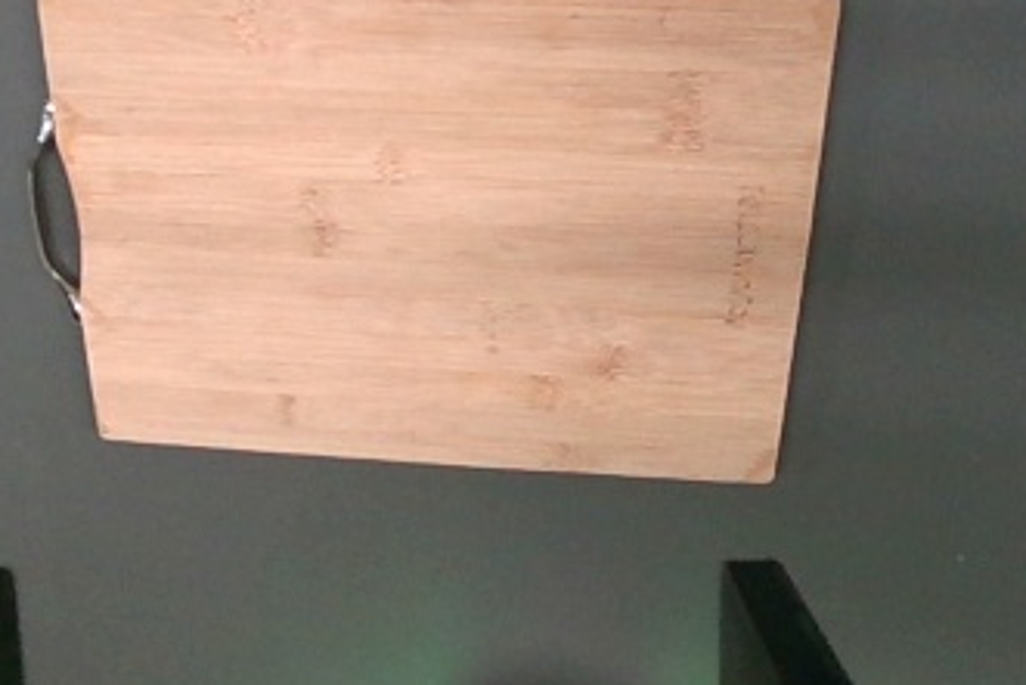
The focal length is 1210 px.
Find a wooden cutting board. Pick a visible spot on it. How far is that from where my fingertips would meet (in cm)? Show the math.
Where the fingertips would meet: at (374, 641), depth: about 16.4 cm
Wooden cutting board: at (416, 218), depth: about 52.9 cm
Forward = object depth - fingertip depth = 52.9 - 16.4 = 36.5 cm
Right of the fingertips: about -0.4 cm
Down from the fingertips: about -4.8 cm
Total distance = sqrt(forward^2 + right^2 + down^2) = sqrt(36.5^2 + (-0.4)^2 + (-4.8)^2) = 36.8 cm
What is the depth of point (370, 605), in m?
0.63
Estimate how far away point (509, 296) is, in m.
0.54
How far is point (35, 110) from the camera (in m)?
0.54
